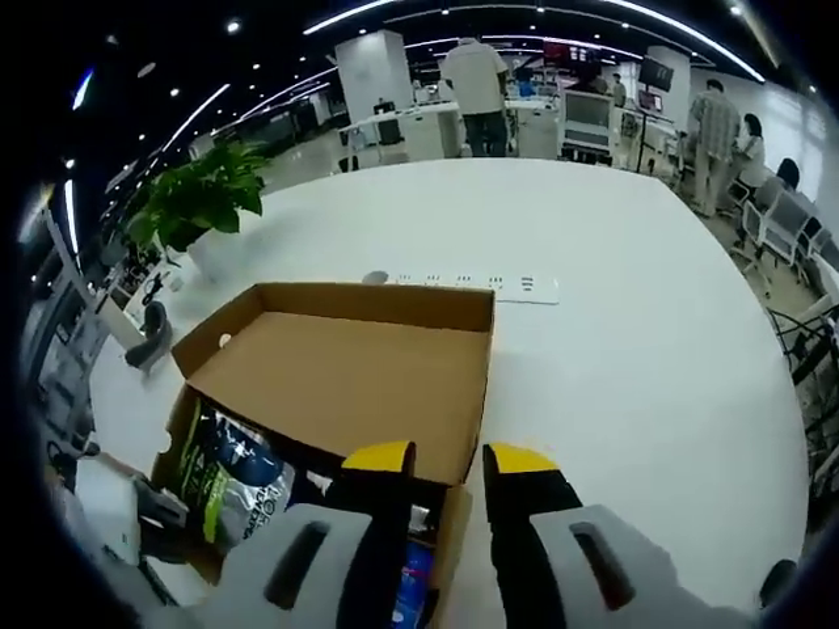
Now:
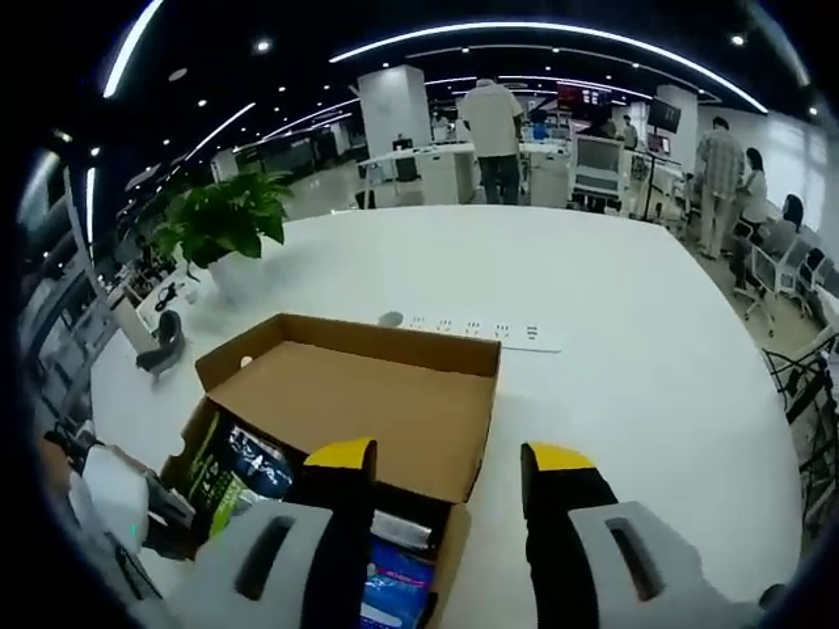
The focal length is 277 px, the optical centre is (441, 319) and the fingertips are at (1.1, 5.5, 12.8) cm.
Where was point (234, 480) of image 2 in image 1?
[220, 471]
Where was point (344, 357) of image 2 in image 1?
[327, 322]
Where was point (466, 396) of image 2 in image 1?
[459, 355]
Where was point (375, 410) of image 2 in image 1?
[362, 380]
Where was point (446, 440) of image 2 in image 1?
[435, 410]
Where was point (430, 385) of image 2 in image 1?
[420, 345]
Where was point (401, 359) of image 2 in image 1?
[388, 319]
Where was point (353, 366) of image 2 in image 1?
[337, 331]
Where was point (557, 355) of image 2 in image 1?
[554, 307]
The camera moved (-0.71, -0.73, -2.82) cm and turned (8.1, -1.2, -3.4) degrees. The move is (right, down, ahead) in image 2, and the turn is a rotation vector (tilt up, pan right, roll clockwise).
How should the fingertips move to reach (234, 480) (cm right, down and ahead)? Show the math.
Same point in image 1: (220, 471)
Lens distortion: too large to triangulate
Depth by eye ≈ 16.6 cm
Right of the camera ≈ -18.9 cm
Down from the camera ≈ 14.7 cm
Offset = (right, down, depth) - fingertips = (-18.9, 14.7, 16.6) - (1.1, 5.5, 12.8) = (-20.0, 9.2, 3.8) cm
Between the fingers? no
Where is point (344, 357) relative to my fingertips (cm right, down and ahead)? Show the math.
Same point in image 1: (327, 322)
Lens distortion: too large to triangulate
Depth by eye ≈ 31.4 cm
Right of the camera ≈ -11.7 cm
Down from the camera ≈ 4.4 cm
Offset = (right, down, depth) - fingertips = (-11.7, 4.4, 31.4) - (1.1, 5.5, 12.8) = (-12.8, -1.1, 18.6) cm
Between the fingers? no
